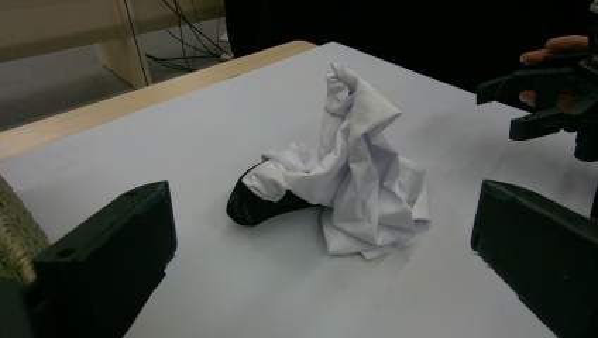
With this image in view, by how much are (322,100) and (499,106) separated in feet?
1.01

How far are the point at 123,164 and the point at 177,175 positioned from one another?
0.07 meters

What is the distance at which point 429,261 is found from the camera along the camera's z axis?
11.10 inches

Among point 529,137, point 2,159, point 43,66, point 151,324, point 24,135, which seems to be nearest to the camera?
point 151,324

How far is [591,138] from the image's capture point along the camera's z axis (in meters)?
0.31

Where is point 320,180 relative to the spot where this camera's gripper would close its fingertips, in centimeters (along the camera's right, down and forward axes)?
(0.8, 0.2, 12.7)

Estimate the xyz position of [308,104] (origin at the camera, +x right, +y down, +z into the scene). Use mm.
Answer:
(14, -101, 480)

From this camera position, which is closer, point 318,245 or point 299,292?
point 299,292

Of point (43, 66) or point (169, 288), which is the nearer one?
point (169, 288)

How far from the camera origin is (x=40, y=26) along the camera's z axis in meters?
1.27

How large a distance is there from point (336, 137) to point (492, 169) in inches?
10.07

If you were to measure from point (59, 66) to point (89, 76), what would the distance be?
0.26 m

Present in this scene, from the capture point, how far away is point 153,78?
189.9 centimetres

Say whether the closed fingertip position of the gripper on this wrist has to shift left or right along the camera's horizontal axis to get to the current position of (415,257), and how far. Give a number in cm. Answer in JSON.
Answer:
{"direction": "right", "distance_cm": 9.9}

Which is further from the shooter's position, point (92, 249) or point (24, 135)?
point (24, 135)

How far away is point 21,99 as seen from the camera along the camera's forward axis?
5.475ft

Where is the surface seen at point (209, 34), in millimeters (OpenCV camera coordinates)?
(-651, -985, 2220)

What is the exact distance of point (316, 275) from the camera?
264 mm

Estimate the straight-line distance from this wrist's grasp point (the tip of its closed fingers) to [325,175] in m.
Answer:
0.13

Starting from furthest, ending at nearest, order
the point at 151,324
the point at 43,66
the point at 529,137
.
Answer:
the point at 43,66 > the point at 529,137 > the point at 151,324

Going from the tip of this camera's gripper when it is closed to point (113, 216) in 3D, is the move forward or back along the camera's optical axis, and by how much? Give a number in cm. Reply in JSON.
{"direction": "back", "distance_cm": 4.4}

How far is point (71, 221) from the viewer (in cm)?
28.3

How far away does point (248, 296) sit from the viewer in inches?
9.63

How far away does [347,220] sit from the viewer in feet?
0.88

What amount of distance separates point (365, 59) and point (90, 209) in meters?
0.55

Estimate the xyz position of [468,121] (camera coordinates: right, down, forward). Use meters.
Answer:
(0.264, -0.074, 0.473)

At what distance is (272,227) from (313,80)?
0.33 metres
